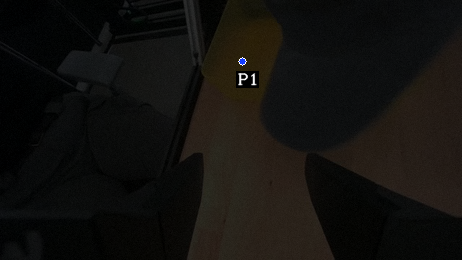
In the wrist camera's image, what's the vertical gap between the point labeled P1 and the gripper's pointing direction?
up by 2.4 cm
